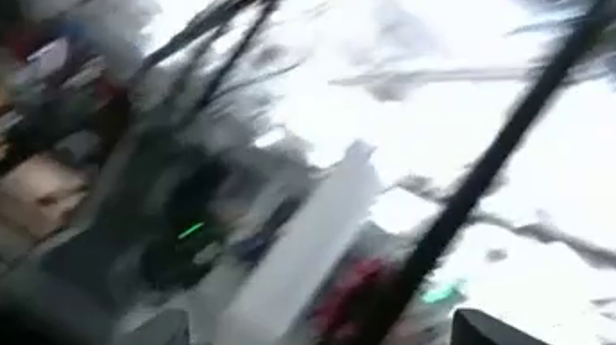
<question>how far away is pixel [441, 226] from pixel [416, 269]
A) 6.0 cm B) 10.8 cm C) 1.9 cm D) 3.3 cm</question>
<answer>A</answer>
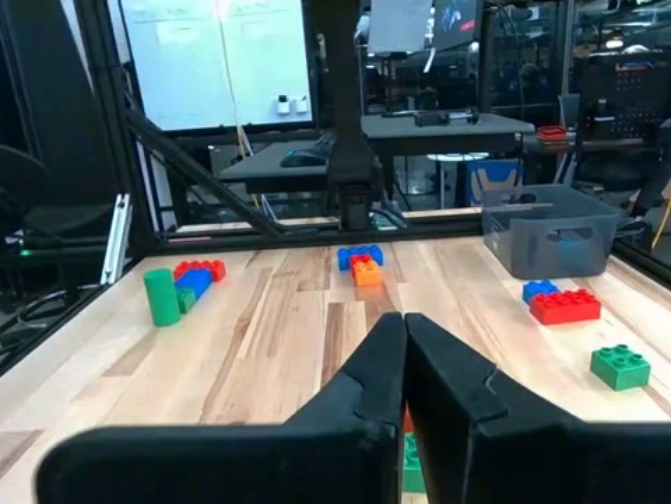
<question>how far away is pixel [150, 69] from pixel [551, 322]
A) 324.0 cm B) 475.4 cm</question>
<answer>A</answer>
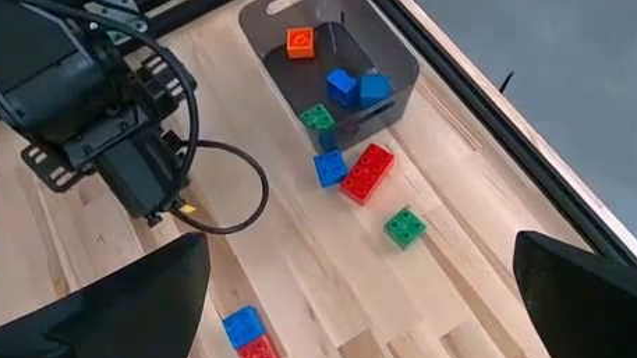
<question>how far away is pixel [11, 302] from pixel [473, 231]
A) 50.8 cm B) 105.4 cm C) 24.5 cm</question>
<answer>A</answer>
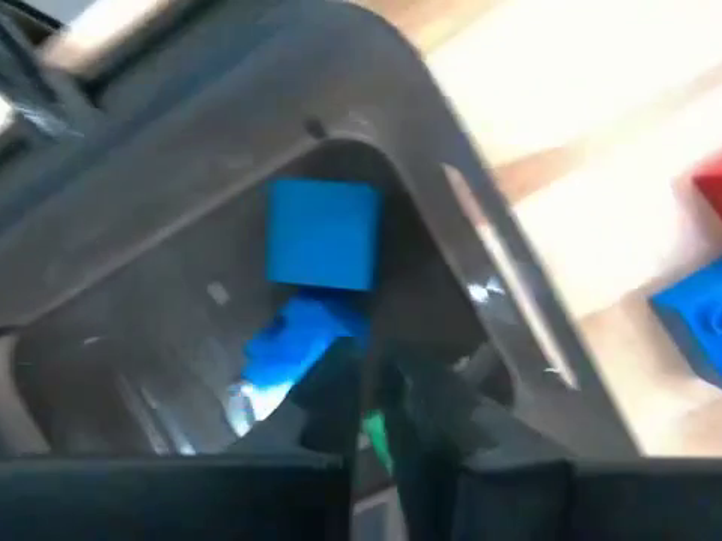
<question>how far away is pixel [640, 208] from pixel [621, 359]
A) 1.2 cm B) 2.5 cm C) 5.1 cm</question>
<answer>C</answer>
